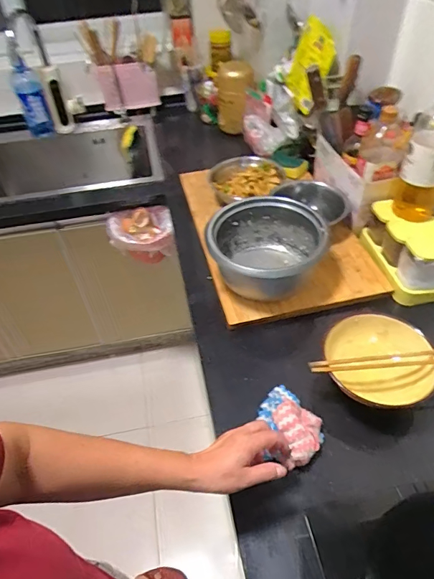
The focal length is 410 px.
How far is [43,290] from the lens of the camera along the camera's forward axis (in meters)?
1.461

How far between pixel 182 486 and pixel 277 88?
99.0 centimetres

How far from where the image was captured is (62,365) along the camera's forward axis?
1568 mm

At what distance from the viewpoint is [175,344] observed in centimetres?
158.1

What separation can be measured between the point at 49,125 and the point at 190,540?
1349mm

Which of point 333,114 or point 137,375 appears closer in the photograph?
point 333,114

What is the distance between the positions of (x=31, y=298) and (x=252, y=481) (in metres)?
1.225

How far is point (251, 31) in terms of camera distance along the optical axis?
1.209 metres

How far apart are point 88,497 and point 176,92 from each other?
1290mm

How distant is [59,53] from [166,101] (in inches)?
14.90

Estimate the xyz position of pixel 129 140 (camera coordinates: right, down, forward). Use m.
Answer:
(-0.271, -0.458, 1.291)

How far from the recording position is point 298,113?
3.417 feet

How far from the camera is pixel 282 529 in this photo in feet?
1.774

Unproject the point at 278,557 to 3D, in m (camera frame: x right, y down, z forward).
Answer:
(0.080, 0.350, 0.523)

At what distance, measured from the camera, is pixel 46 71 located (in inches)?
47.87

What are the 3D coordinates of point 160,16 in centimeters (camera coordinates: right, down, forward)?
(-18.4, -88.1, 136.6)

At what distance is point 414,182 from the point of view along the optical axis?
0.774 metres

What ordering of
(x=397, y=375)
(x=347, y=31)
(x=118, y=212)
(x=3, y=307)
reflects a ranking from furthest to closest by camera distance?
(x=3, y=307) → (x=118, y=212) → (x=347, y=31) → (x=397, y=375)

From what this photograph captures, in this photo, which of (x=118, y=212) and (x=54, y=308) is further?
(x=54, y=308)

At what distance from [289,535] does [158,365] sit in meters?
1.066

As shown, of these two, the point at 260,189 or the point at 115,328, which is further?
the point at 115,328

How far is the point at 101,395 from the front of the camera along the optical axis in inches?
60.06

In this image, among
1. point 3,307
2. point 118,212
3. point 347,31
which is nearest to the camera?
point 347,31
